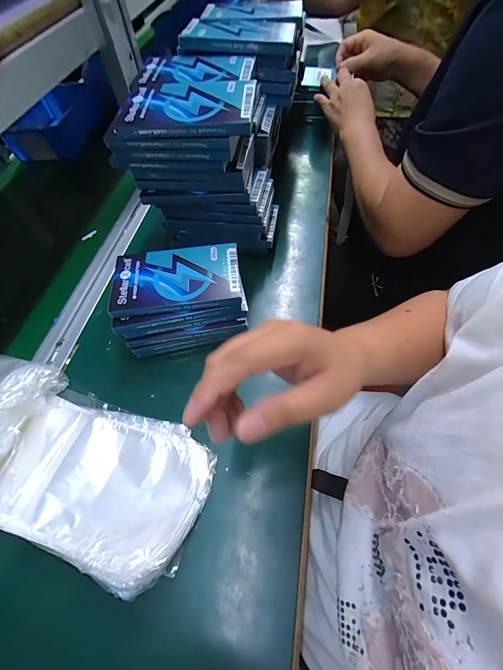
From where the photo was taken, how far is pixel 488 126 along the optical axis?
30.5 centimetres

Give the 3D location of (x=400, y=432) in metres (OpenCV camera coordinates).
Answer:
(0.121, 0.079, 0.242)

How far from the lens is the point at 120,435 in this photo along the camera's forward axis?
0.300 m

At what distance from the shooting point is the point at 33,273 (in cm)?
76.3

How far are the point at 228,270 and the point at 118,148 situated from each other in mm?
174

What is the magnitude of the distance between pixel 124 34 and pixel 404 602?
0.660m

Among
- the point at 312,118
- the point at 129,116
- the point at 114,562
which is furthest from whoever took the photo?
the point at 312,118

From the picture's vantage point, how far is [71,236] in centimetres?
78.1

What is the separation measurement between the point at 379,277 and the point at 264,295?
12.71 inches

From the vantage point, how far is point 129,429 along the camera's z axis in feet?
0.995

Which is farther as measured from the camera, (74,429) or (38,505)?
(74,429)

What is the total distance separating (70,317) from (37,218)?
19.22 inches

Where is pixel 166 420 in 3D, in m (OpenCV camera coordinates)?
(-0.089, 0.091, 0.319)

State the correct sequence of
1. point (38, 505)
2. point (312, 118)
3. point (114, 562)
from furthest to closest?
point (312, 118) → point (38, 505) → point (114, 562)

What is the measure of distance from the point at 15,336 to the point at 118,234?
477 mm

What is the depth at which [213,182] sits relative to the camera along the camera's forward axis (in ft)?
1.145

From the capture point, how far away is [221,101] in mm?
302

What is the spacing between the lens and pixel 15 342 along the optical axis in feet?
2.466

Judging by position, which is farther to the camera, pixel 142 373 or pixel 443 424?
pixel 142 373

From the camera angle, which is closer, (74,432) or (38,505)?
(38,505)

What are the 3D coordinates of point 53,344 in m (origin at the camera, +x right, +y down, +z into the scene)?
(-0.250, 0.013, 0.385)

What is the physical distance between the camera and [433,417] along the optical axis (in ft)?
0.699

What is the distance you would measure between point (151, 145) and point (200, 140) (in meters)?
0.053
